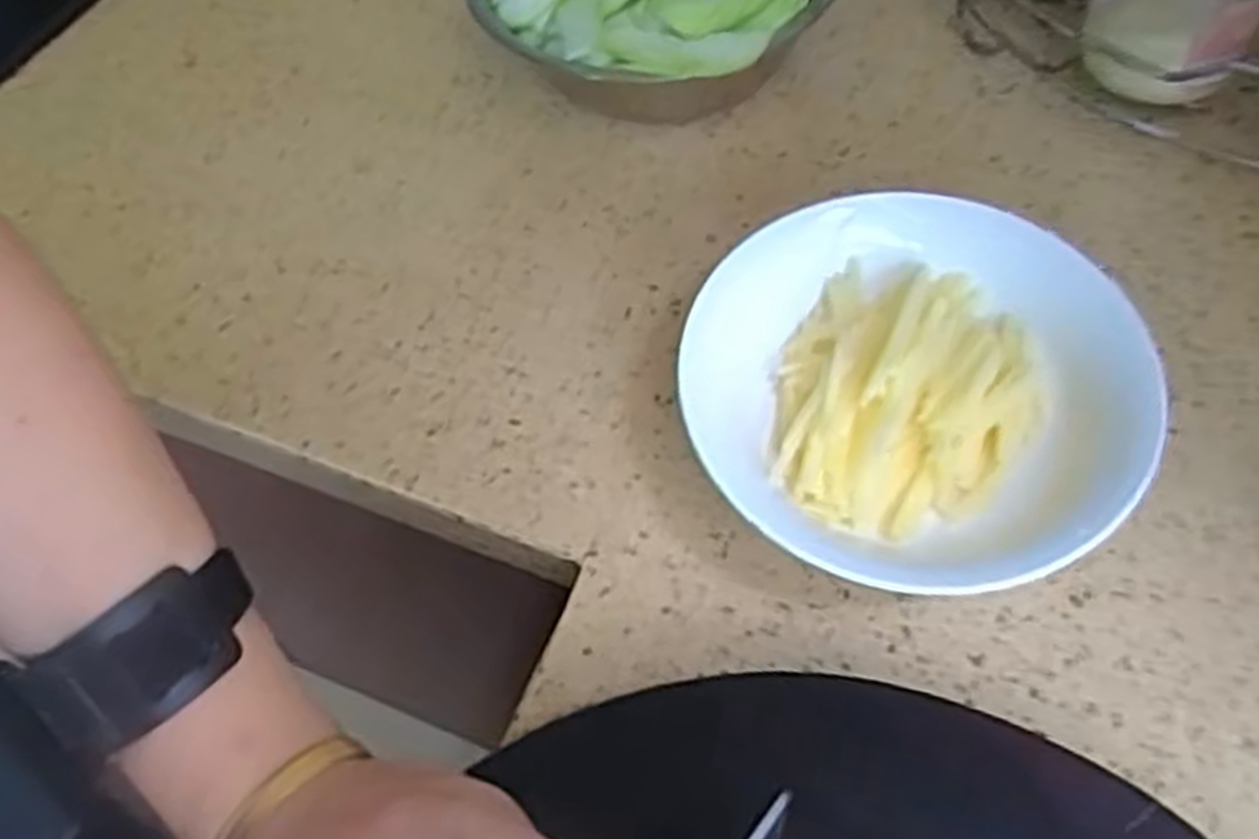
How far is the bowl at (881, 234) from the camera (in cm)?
44.8
